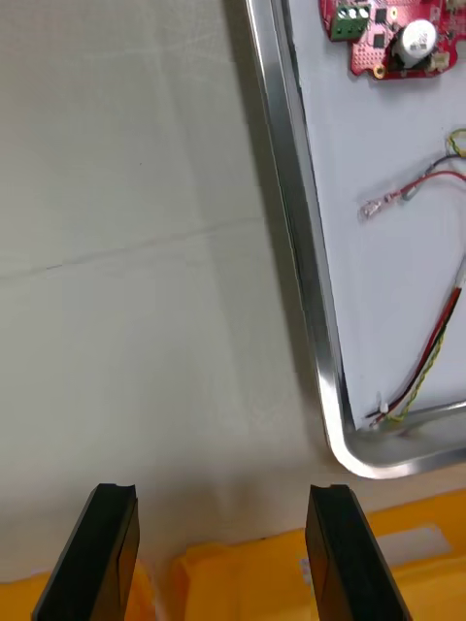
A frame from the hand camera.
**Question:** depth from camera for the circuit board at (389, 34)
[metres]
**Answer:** That's 0.195 m.

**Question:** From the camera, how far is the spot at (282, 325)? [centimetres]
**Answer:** I'd say 23.3 cm.

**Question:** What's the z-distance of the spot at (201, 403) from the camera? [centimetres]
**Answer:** I'd estimate 24.1 cm.

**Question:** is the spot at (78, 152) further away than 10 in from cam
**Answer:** No.

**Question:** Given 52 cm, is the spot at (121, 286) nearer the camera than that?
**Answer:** Yes.

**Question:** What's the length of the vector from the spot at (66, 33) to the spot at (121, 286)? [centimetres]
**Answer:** I get 12.8 cm.

